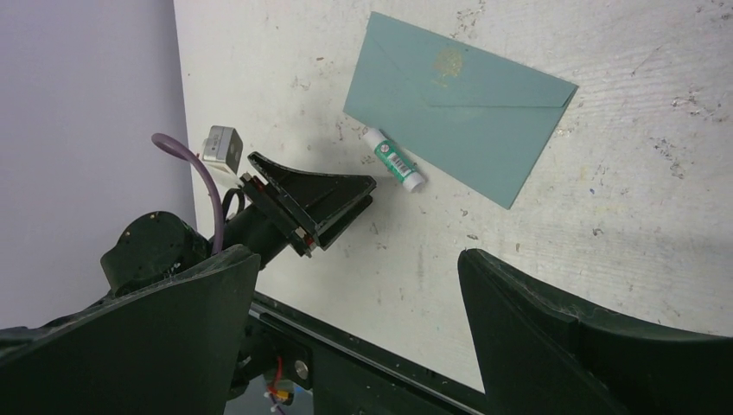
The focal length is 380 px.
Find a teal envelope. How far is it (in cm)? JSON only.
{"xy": [469, 108], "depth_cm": 33.4}
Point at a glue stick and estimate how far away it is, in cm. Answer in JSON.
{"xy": [388, 153], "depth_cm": 38.7}
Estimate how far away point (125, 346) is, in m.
0.067
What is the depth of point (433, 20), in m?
0.346
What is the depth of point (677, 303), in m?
0.254
